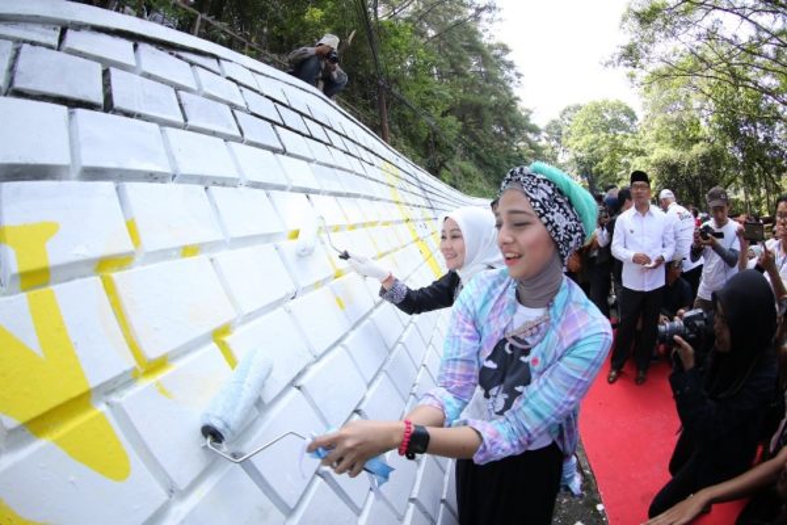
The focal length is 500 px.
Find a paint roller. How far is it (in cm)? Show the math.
Pixel: (240, 408)
Endpoints: (215, 395), (387, 479)
Span in the image = sqrt((387 - 215)**2 + (479 - 395)**2) = 191 px
Physical span ~ 35.8 cm
Distance = focal length * physical span / span in the image = 500 * 35.8 / 191 = 93.7 cm
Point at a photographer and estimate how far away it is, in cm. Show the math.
Pixel: (722, 389)
Endpoints: (661, 512), (756, 273)
Span in the image = sqrt((756 - 661)**2 + (512 - 273)**2) = 257 px
Physical span ~ 93.2 cm
Distance = focal length * physical span / span in the image = 500 * 93.2 / 257 = 181.3 cm
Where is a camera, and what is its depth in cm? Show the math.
Pixel: (686, 327)
Endpoints: (659, 336), (712, 319)
Span in the image = sqrt((712 - 659)**2 + (336 - 319)**2) = 56 px
Physical span ~ 22.9 cm
Distance = focal length * physical span / span in the image = 500 * 22.9 / 56 = 204.5 cm
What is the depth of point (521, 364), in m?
1.306
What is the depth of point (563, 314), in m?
1.294
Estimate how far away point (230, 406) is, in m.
0.923
